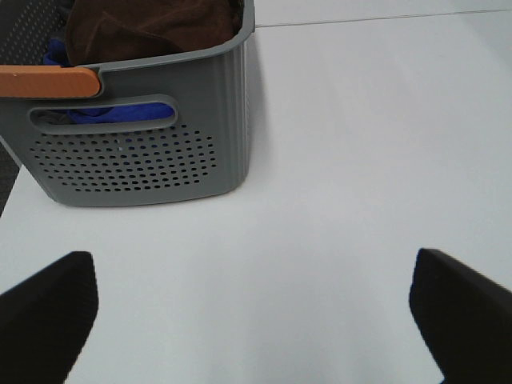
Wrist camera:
- With 12 cm more along my pointing direction, would I still be short of the grey perforated basket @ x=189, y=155? Answer yes or no.
- Yes
- With 28 cm more along my pointing direction, would I still be short of the maroon towel @ x=107, y=30? Answer yes or no.
- Yes
- With 50 cm more along my pointing direction, would I still be short of the blue cloth @ x=154, y=111? Answer yes or no.
- No
- With 9 cm more along my pointing direction, would I still be short of the orange handle? Answer yes or no.
- Yes
- how much left or right till im lined up with the maroon towel @ x=107, y=30
(in cm) Reply in plain English.
- Maybe 16.0 cm to the left.
